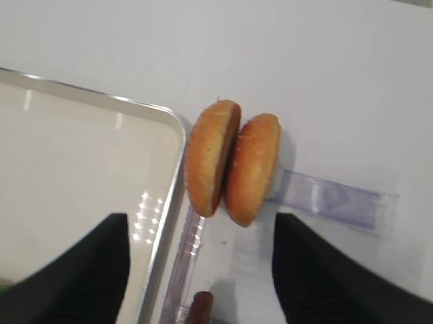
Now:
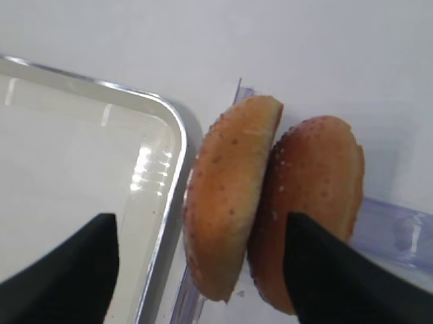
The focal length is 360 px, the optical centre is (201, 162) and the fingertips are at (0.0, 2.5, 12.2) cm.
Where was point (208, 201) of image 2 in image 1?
[196, 147]
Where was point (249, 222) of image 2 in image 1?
[217, 155]
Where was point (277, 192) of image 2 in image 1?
[236, 151]
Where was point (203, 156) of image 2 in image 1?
[194, 128]
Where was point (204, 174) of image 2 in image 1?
[195, 135]
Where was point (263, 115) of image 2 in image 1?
[225, 106]
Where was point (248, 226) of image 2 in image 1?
[217, 157]
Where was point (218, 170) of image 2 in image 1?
[202, 131]
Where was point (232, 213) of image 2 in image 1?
[209, 150]
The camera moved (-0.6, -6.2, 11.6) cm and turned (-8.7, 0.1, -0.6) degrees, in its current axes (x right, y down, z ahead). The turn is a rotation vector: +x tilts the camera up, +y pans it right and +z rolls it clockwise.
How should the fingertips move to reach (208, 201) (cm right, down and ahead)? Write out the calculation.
In image 1: (196, 147)
Lens distortion: small
With the camera's turn undone = (196, 147) rotated by (8.7, -0.1, 0.6) degrees = (196, 91)
Shift in y = 91 − 201 = -110 px
Pixels from centre = 91 − 162 = -71 px
Depth = (focal length × move down − pixels from centre × move ahead) ÷ shift = (360 × (-6.2) − (-71) × 11.6) ÷ (-110) = (-2232 − (-823.6)) ÷ (-110) = -1408.4 ÷ (-110) = 12.8 cm
Right of the camera = (x − centre x) × depth ÷ focal length = (208 − 201) × 12.8 ÷ 360 = 0.2 cm
Down from the camera = (y − centre y) × depth ÷ focal length = (201 − 162) × 12.8 ÷ 360 = 1.4 cm
Offset = (right, down, depth) − fingertips = (0.2, 1.4, 12.8) − (0.0, 2.5, 12.2) = (0.2, -1.1, 0.6) cm
Between the fingers? maybe
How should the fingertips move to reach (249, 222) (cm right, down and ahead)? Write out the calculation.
In image 1: (217, 155)
Lens distortion: small
With the camera's turn undone = (217, 155) rotated by (8.7, -0.1, 0.6) degrees = (217, 100)
Shift in y = 100 − 222 = -122 px
Pixels from centre = 100 − 162 = -62 px
Depth = (focal length × move down − pixels from centre × move ahead) ÷ shift = (360 × (-6.2) − (-62) × 11.6) ÷ (-122) = (-2232 − (-719.2)) ÷ (-122) = -1512.8 ÷ (-122) = 12.4 cm
Right of the camera = (x − centre x) × depth ÷ focal length = (249 − 201) × 12.4 ÷ 360 = 1.7 cm
Down from the camera = (y − centre y) × depth ÷ focal length = (222 − 162) × 12.4 ÷ 360 = 2.1 cm
Offset = (right, down, depth) − fingertips = (1.7, 2.1, 12.4) − (0.0, 2.5, 12.2) = (1.7, -0.4, 0.2) cm
Between the fingers? yes
